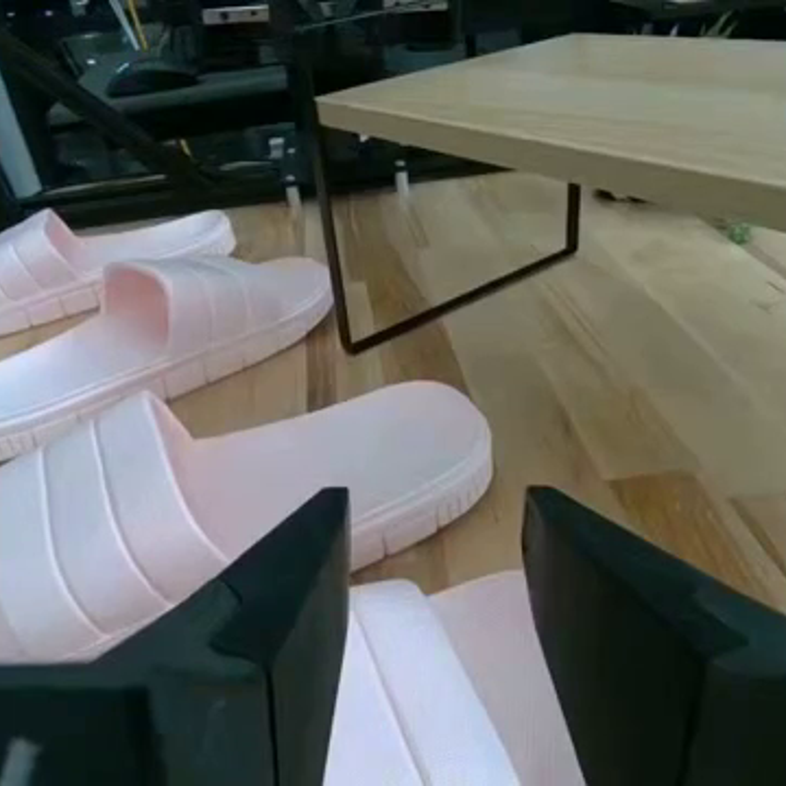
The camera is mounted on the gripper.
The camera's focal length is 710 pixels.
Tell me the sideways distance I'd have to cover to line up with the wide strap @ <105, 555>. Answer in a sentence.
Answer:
The off-center distance of the wide strap @ <105, 555> from the gripper centerline is 10 cm to the left.
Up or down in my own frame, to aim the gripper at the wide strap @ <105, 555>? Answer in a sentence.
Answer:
In the tool frame, the vertical direction toward the wide strap @ <105, 555> is down.
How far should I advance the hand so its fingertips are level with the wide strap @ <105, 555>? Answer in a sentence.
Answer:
Projected onto the approach axis, the distance from the fingertips to the wide strap @ <105, 555> comes to 11 cm.
